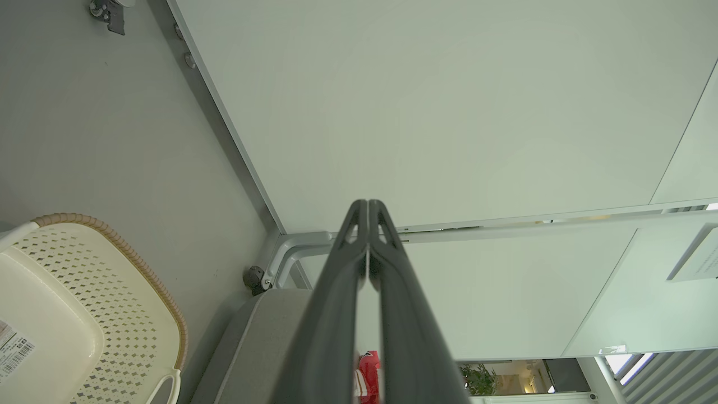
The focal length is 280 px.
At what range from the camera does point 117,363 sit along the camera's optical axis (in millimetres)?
401

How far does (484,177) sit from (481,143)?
0.109 m

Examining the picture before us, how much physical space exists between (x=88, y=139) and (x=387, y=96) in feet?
1.899

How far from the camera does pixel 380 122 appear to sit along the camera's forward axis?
68.7 centimetres

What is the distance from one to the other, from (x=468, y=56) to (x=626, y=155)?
1.654ft

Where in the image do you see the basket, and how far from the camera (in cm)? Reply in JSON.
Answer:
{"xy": [129, 260], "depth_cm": 35.7}

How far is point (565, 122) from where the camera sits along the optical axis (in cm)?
64.1

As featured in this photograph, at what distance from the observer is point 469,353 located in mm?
1390

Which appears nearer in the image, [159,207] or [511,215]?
[159,207]

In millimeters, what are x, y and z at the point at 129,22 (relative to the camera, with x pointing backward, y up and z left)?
(-527, 346, 467)

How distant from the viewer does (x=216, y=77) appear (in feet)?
2.114

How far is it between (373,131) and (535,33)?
0.393 meters

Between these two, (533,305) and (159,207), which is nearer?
(159,207)

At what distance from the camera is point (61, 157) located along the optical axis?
0.400 m

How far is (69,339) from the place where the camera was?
37.3cm

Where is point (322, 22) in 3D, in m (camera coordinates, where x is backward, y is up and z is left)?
(-0.561, 0.352, 0.077)

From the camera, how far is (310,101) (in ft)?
2.184

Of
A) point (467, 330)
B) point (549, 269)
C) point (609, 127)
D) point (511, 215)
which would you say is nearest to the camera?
point (609, 127)
